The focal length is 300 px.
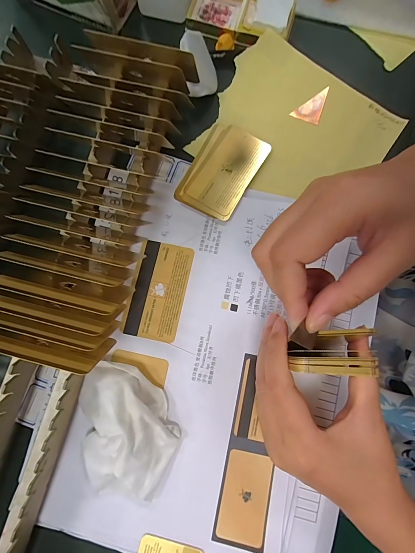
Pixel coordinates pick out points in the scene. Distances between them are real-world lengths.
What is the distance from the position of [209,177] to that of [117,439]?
237 millimetres

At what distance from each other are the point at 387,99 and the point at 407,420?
338mm

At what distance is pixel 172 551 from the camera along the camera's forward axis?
225mm

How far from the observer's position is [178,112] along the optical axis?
0.30m

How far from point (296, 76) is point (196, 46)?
0.343ft

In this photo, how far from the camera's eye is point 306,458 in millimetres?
182

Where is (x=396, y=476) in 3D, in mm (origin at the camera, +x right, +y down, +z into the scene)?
(122, 130, 192)

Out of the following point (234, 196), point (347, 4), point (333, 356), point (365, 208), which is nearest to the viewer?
point (365, 208)

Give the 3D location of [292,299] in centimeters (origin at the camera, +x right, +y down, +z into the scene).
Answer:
(4.5, 1.2, 15.8)

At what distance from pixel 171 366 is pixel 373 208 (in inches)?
7.55

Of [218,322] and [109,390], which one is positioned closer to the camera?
[109,390]

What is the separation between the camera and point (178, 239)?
27.9 cm

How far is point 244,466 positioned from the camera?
241mm

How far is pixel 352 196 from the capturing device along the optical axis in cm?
14.2

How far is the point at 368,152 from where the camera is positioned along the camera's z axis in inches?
11.81

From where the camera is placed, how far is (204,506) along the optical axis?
0.771 ft

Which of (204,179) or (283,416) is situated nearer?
(283,416)

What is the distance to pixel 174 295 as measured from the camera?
10.50 inches

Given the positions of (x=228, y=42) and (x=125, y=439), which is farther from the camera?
(x=228, y=42)

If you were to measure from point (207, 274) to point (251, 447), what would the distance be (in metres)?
0.15

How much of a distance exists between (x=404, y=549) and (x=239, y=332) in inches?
6.98

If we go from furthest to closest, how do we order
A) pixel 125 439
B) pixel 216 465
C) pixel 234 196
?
pixel 234 196 → pixel 216 465 → pixel 125 439

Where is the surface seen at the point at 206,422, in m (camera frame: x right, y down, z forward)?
(-0.001, 0.120, 0.246)
